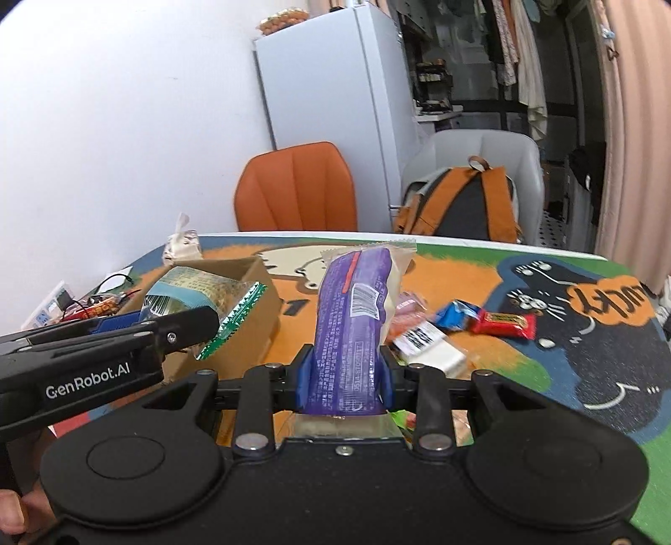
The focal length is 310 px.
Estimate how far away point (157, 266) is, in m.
0.719
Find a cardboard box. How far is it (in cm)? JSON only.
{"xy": [245, 349], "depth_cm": 30.4}
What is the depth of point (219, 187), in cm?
109.1
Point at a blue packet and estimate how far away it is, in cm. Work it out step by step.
Pixel: (453, 318)
Endpoints: (451, 331), (461, 300)
Size in pixels = sqrt((461 - 451)**2 + (331 - 300)**2) = 33 px
Real size ~ 3.6 cm
Distance from the camera = focal length * real size / size in pixels = 310 * 3.6 / 33 = 33.8 cm
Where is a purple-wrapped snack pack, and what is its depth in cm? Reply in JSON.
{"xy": [360, 290], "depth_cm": 14.6}
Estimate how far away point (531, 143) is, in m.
0.709
